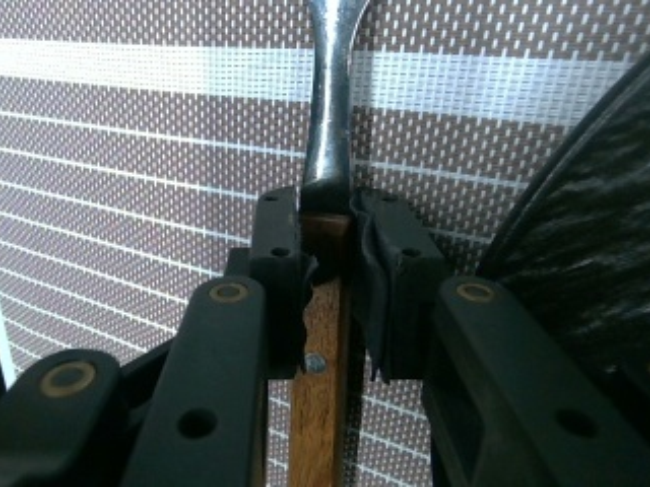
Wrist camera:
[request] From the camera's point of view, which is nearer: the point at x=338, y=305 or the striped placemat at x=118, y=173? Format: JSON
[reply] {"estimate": "point at x=338, y=305"}
